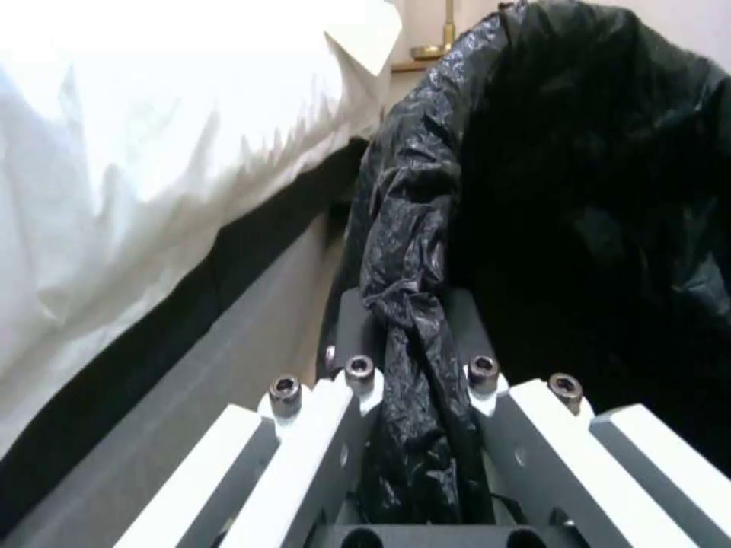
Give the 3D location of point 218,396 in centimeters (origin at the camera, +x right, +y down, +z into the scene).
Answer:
(-21.3, 12.7, 52.9)

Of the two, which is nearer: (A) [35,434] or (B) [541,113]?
(B) [541,113]

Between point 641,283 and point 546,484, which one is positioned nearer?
point 546,484

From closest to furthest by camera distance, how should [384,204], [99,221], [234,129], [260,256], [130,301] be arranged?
[384,204]
[99,221]
[130,301]
[234,129]
[260,256]

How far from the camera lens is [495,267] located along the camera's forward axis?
7.86 inches

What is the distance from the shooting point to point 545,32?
0.14 meters

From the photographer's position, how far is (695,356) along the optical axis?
190mm

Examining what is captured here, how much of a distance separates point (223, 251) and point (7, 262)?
0.30m

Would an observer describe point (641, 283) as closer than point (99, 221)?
Yes

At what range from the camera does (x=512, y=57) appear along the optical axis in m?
0.14

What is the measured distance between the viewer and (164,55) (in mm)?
382

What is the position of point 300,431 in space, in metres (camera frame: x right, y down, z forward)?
(-0.014, 0.024, 0.078)

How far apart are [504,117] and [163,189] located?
33.7 centimetres

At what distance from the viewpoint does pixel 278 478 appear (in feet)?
0.23

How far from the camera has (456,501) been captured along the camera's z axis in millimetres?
86

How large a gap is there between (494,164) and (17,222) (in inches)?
12.16

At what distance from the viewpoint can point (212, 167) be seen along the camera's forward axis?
0.43 meters

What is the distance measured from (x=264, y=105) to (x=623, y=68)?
48.4 cm

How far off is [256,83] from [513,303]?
46.4 cm

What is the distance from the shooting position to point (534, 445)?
75 millimetres

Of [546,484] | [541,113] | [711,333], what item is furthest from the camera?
[711,333]

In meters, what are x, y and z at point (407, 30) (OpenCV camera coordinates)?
(0.138, -0.649, 1.295)

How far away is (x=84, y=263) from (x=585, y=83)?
36.0cm
